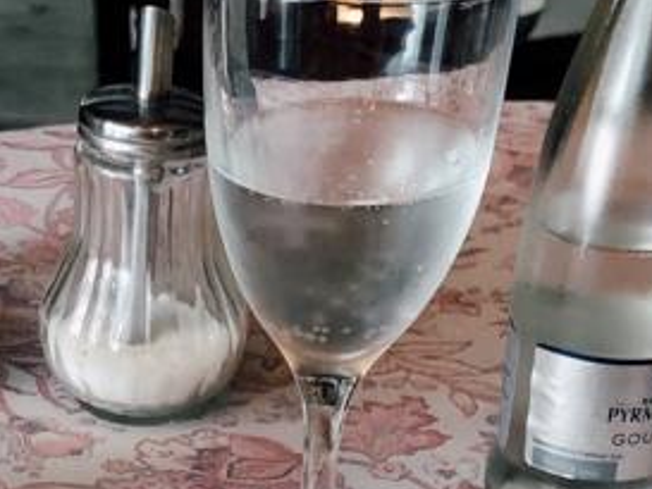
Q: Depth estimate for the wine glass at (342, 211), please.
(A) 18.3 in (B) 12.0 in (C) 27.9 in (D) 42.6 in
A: C
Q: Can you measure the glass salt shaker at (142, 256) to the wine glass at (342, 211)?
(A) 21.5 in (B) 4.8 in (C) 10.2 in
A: B
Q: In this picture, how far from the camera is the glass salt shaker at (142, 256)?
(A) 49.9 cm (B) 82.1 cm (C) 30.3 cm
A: B
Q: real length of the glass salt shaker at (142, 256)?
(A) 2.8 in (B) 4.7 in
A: B
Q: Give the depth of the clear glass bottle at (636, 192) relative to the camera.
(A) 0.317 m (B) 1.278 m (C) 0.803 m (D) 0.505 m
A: C
